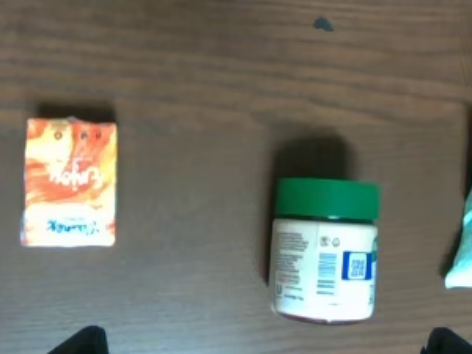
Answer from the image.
### I'm about to grab the jar. How wide is it? Measure in centimeters.
6 cm

### how long is the thing, the orange box
Measure in centimeters.
7 cm

### Compute the depth of the jar in camera coordinates. Measure in centimeters.
30 cm

### Check whether the orange box measures more than 9.8 cm from side to side. Return a boolean.
False

### How far does the orange box lie from the point of view of this shot? Measure in centimeters.
30 cm

